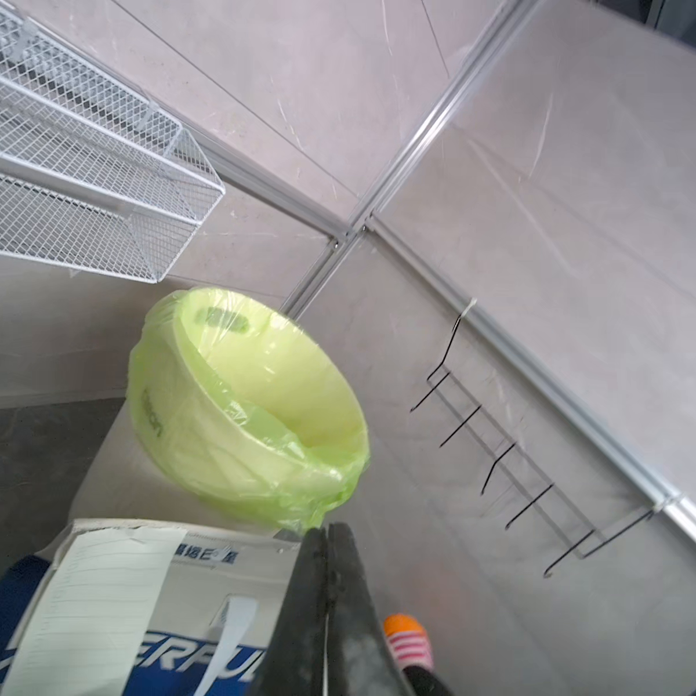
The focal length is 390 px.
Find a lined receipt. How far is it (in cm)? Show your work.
Location: (83, 636)
Endpoints: (44, 593), (144, 632)
Apparent size = sqrt((144 - 44)^2 + (632 - 593)^2) = 107 px
Actual size ≈ 7.0 cm
Distance from the camera = focal length * actual size / apparent size = 390 * 7.0 / 107 = 25.5 cm
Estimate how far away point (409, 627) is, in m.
0.640
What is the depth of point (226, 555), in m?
0.288
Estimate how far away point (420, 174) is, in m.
0.778
